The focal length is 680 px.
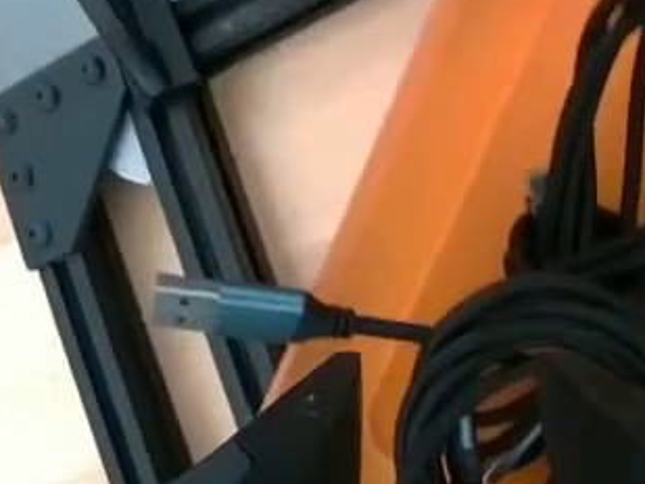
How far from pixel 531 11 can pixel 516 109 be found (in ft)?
0.09

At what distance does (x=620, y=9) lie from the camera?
134mm

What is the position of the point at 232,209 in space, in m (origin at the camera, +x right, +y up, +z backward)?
(-0.029, 0.011, -0.230)

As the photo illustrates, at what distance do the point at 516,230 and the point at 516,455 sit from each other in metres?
0.06

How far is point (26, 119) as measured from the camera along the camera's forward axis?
0.24m

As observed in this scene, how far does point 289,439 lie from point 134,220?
19.2 cm

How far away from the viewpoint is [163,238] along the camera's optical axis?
0.814ft

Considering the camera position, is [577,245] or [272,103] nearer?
[577,245]

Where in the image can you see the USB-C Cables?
(631,305)

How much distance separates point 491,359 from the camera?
139 mm

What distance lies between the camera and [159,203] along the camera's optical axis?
0.813 feet

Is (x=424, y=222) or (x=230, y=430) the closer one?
(x=424, y=222)

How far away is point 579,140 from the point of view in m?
0.15

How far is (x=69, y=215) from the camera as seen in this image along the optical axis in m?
0.24

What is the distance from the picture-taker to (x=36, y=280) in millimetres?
271

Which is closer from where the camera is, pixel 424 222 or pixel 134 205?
pixel 424 222

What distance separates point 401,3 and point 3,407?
0.705 feet

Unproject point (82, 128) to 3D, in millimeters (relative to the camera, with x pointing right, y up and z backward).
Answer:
(-79, 37, -233)
